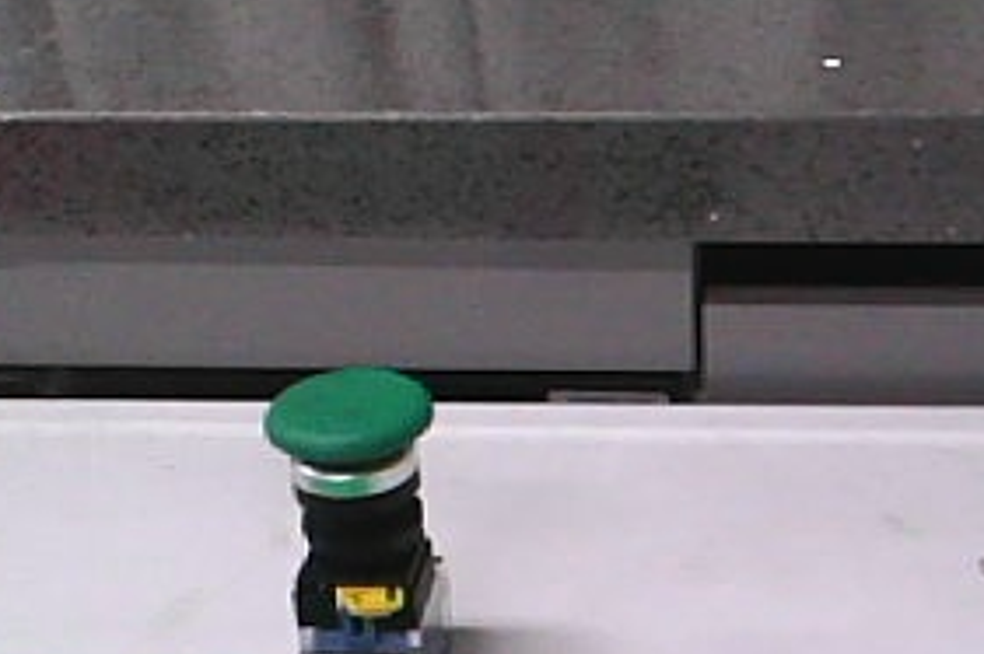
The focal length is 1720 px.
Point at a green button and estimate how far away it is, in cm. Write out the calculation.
Pixel: (348, 421)
Edges: (267, 417), (432, 417)
Size in pixels = 432 - 267 = 165 px
Actual size ≈ 3.7 cm
Depth = focal length * actual size / size in pixels = 1720 * 3.7 / 165 = 38.6 cm
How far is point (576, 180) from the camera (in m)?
0.510
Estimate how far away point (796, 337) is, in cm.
54.7
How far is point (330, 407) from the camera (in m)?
0.394
